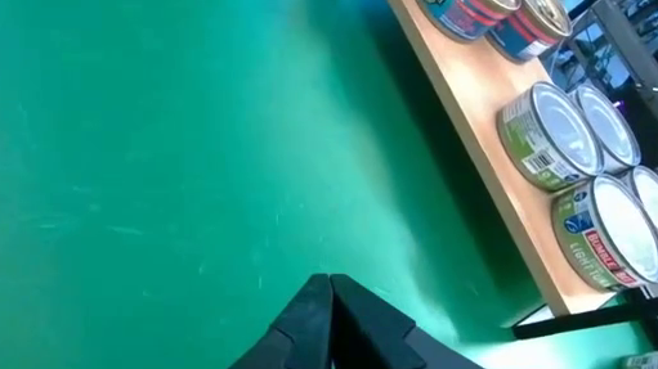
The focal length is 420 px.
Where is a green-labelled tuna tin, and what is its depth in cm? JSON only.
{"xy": [551, 147], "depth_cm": 29.7}
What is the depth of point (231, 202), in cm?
23.2
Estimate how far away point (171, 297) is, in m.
0.194
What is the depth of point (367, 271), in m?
0.262
